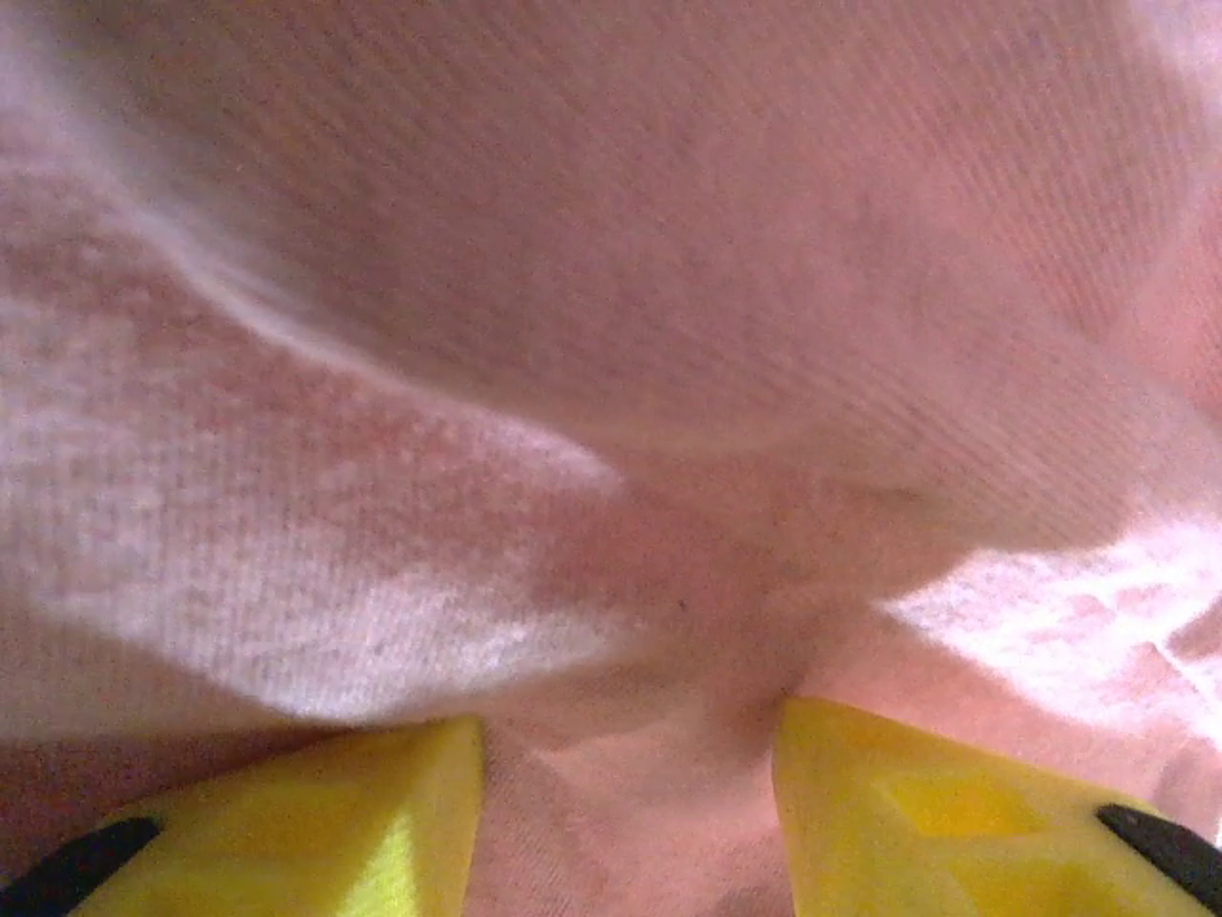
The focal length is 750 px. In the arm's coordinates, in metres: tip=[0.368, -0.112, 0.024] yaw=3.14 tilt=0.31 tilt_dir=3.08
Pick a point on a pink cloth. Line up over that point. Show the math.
Pink cloth: at (711, 363)
Going straight down, the gripper lands at: (624, 737)
Gap right in the picture ~ 0.008 m
Gap up in the picture ~ 0.050 m
Picture right, in the arm's axes = (cos(yaw), sin(yaw)) = (cos(3.14), sin(3.14)) = (-1.000, 0.002)
Picture up, in the arm's axes = (-sin(yaw), cos(yaw)) = (-0.002, -1.000)
Move = gap right * picture right + gap up * picture up = 0.008 * (-1.000, 0.002) + 0.050 * (-0.002, -1.000) = (-0.008, -0.050) m
Goal = tip + move = (0.368, -0.112) + (-0.008, -0.050) = (0.360, -0.162) m
Distance to move = sqrt((-0.008)**2 + (-0.050)**2) = 0.051 m
Lined up to begin with (within 0.02 m)? 0.051 >= 0.02, so no
